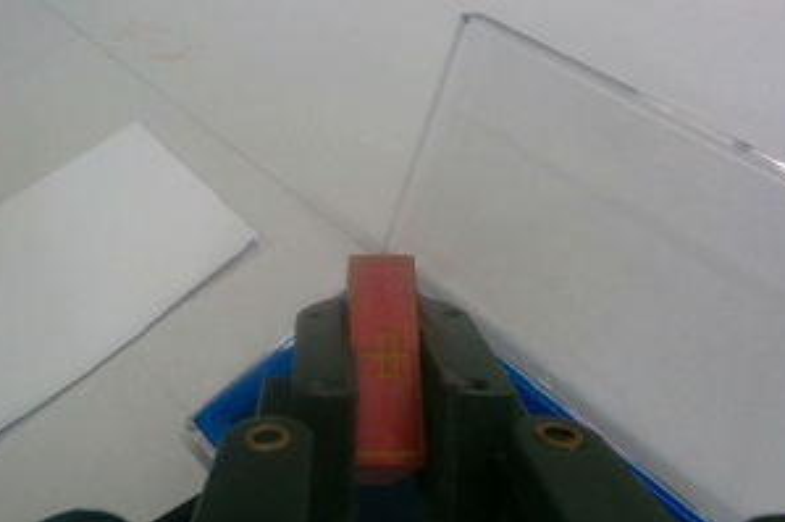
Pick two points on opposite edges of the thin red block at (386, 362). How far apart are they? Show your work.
True size ≈ 3.8 cm
Endpoints: (380, 257), (393, 482)
Size in pixels = sqrt((393 - 380)^2 + (482 - 257)^2) = 225 px
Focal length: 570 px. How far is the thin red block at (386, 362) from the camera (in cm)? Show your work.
Distance = focal length * true size / size in pixels = 570 * 3.8 / 225 = 9.6 cm
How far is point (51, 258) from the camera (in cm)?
23.2
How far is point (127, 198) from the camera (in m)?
0.246
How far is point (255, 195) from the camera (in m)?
0.241
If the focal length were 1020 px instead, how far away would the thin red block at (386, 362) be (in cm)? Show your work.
Distance = focal length * true size / size in pixels = 1020 * 3.8 / 225 = 17.2 cm
